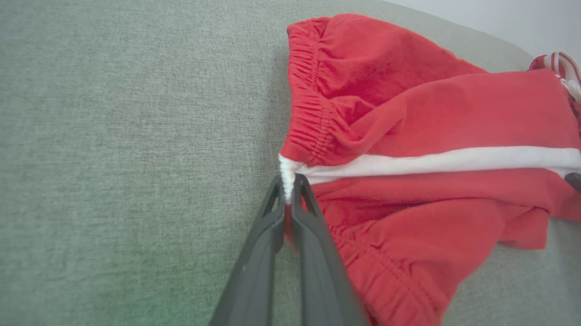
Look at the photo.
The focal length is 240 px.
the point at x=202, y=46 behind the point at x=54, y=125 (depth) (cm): 5
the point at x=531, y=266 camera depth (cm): 16
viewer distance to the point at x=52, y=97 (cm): 11
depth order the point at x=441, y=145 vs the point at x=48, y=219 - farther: point at x=441, y=145
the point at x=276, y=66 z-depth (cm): 16
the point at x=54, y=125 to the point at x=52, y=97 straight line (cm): 2
